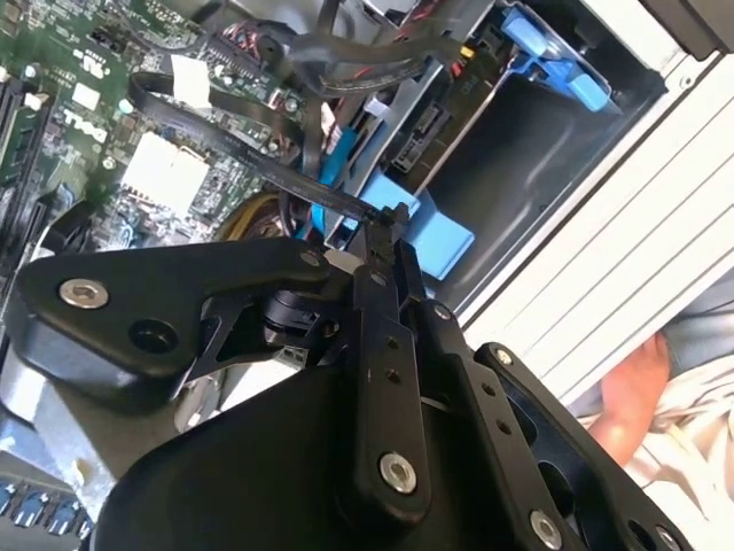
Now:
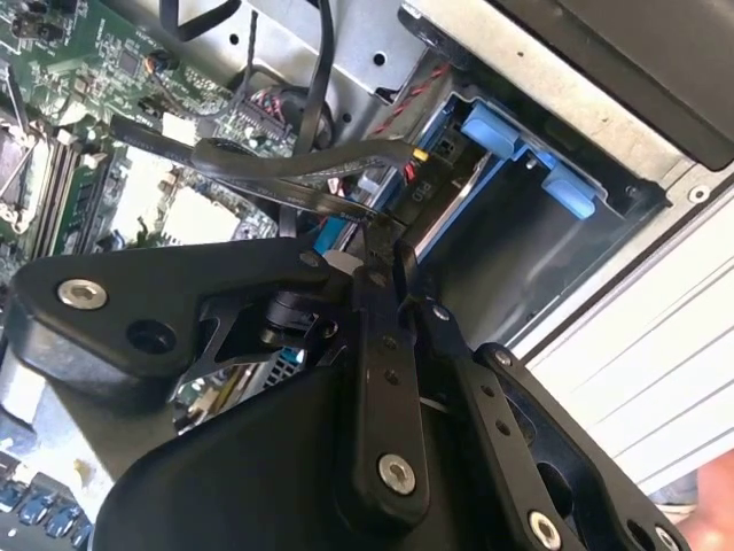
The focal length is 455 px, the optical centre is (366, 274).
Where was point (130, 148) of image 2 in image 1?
[77, 89]
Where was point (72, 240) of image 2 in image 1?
[7, 197]
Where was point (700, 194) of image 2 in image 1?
[688, 81]
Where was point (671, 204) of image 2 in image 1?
[667, 91]
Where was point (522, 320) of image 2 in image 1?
[533, 212]
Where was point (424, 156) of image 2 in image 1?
[471, 53]
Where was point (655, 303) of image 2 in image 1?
[584, 226]
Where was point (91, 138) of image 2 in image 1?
[29, 75]
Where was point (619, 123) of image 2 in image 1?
[638, 18]
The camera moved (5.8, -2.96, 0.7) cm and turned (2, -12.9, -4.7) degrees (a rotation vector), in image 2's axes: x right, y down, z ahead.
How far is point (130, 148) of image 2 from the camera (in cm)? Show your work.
Same point in image 1: (77, 89)
Lens distortion: small
Corrected for the turn = (77, 89) rotated by (-2, 12.9, 4.7) degrees = (220, 108)
Disparity in x = 220 - 130 = 90 px
Pixels from centre = 220 - 366 = -146 px
Depth = (focal length * move right - pixels from centre * move ahead) / disparity = (455 * 5.8 - (-146) * 0.7) / 90 = (2639 - (-102.2)) / 90 = 2741.2 / 90 = 30.5 cm
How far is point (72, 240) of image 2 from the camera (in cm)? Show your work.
Same point in image 1: (7, 197)
Lens distortion: small
Corrected for the turn = (7, 197) rotated by (-2, 12.9, 4.7) degrees = (157, 201)
Disparity in x = 157 - 72 = 85 px
Pixels from centre = 157 - 366 = -209 px
Depth = (focal length * move right - pixels from centre * move ahead) / disparity = (455 * 5.8 - (-209) * 0.7) / 85 = (2639 - (-146.3)) / 85 = 2785.3 / 85 = 32.8 cm
